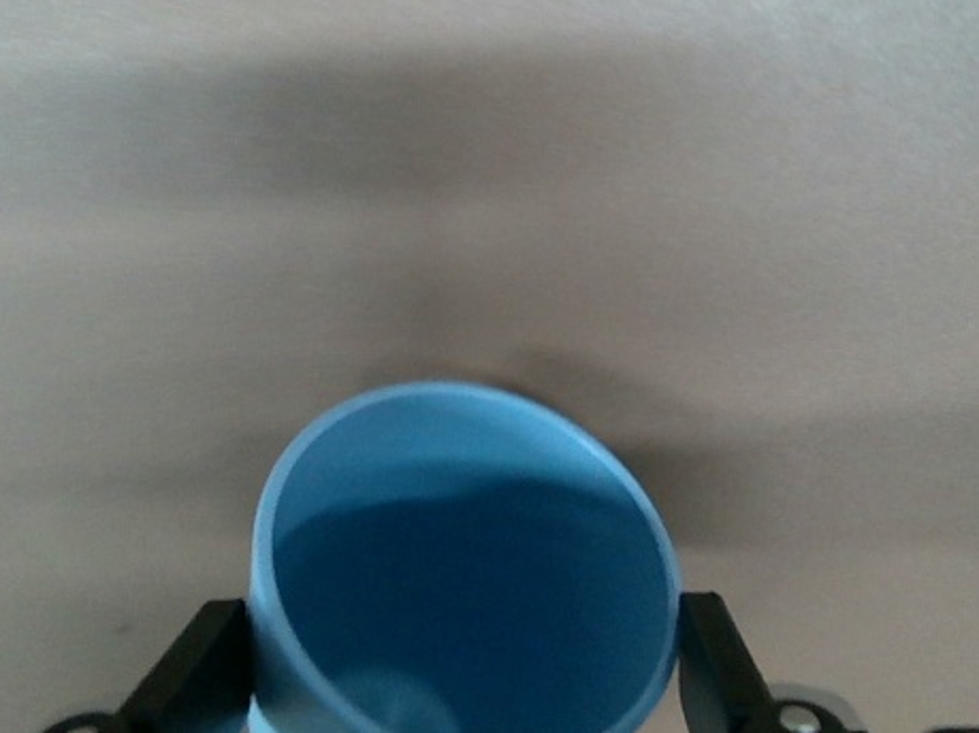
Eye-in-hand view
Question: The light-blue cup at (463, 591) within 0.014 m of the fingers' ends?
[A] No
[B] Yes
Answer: [A]

